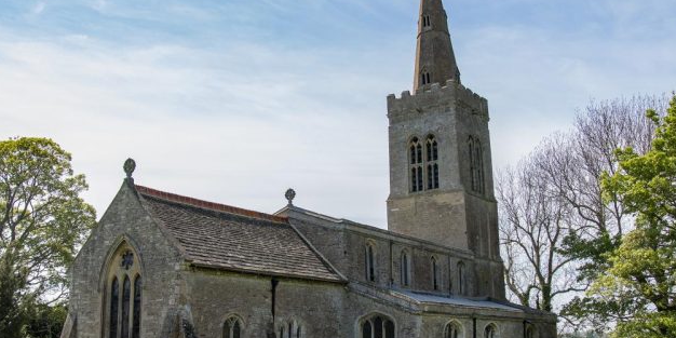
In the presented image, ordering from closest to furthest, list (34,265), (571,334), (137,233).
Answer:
1. (137,233)
2. (34,265)
3. (571,334)

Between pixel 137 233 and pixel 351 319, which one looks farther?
pixel 351 319

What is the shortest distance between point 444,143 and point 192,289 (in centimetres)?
2034

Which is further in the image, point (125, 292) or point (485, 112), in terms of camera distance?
point (485, 112)

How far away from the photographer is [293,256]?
2566 cm

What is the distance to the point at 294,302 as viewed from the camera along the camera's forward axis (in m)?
23.9

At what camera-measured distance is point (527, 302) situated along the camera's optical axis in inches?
1639

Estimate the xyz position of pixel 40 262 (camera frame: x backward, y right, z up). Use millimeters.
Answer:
(-34498, -14435, -4556)

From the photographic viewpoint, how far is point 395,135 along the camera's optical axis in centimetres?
3957

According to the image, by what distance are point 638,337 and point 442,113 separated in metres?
17.1

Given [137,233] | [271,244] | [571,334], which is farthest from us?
[571,334]

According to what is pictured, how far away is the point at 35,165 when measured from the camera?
3506 cm

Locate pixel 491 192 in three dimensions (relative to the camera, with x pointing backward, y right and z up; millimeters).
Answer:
(-39755, 8347, -1298)

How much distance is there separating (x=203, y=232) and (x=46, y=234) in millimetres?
15565

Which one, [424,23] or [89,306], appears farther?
[424,23]

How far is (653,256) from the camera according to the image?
23.2 meters

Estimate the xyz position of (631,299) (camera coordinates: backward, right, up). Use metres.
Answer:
(-24.81, 9.88, -4.41)

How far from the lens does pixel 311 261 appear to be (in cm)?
2610

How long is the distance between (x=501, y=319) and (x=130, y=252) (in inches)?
611

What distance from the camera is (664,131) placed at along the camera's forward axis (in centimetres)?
2406

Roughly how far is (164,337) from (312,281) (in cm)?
647

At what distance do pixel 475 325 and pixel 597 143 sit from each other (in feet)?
42.5

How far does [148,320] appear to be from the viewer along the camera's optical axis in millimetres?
20794
